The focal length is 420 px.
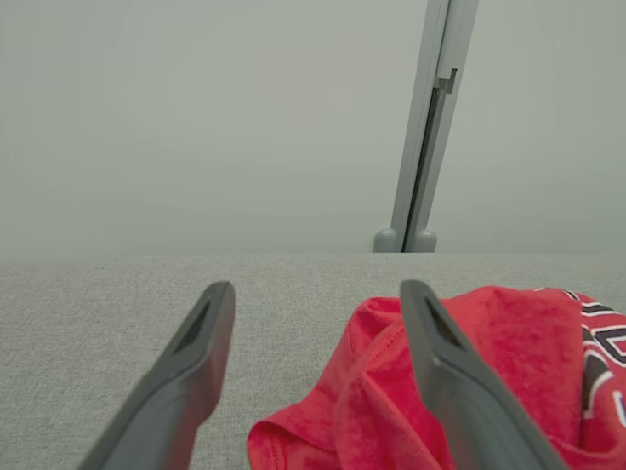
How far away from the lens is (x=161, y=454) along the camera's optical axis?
6.2cm

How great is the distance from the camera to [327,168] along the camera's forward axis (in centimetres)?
68.5

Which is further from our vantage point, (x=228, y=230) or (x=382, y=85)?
(x=228, y=230)

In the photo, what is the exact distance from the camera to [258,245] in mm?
740

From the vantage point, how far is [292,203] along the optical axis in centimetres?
70.8

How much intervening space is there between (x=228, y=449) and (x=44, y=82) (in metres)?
0.603

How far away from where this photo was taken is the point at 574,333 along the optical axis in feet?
0.562

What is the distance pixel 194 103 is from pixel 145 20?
0.117m

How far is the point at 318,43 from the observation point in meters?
0.600

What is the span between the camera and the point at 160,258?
38.1 cm

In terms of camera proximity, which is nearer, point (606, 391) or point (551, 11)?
point (606, 391)

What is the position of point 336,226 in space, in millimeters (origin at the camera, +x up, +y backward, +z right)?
(15, -737, 42)

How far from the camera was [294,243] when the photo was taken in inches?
29.30

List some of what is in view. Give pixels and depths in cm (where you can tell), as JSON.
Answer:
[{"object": "garment", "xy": [549, 416]}, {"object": "grey post", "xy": [435, 100], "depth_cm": 66.4}]

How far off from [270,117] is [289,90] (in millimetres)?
48

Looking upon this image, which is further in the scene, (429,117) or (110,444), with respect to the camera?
(429,117)

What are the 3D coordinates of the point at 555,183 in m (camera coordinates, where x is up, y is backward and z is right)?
(0.091, -0.725, 0.430)

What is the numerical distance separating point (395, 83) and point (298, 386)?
0.524 metres
